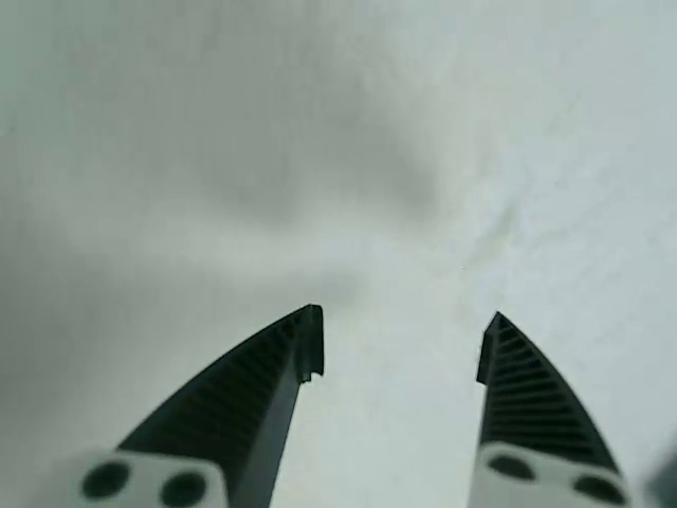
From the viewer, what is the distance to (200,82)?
139 mm

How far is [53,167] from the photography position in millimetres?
140

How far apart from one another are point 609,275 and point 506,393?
3.54 inches

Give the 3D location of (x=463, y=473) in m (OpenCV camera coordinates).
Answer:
(0.041, 0.079, 0.172)

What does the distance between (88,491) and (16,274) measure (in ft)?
0.333

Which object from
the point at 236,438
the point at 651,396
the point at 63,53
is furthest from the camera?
the point at 651,396

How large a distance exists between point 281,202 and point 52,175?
6.7 centimetres

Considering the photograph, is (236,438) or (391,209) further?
(391,209)

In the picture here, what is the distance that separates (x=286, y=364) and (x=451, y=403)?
0.082 meters

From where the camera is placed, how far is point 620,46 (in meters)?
0.148

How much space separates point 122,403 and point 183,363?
0.024 m

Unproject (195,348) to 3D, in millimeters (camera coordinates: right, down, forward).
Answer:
(-49, 30, 154)

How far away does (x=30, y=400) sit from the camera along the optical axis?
0.498 feet

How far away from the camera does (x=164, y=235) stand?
0.146 meters

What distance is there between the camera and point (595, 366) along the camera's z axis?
16.9 centimetres

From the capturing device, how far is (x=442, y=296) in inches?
6.26

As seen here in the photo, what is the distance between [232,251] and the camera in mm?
149

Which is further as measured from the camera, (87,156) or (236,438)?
(87,156)

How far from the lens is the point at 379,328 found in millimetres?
159

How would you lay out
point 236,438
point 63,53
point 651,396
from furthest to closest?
point 651,396 > point 63,53 > point 236,438

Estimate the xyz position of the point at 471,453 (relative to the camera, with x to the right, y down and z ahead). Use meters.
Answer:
(0.044, 0.071, 0.171)

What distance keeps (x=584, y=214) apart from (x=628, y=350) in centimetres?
5.3
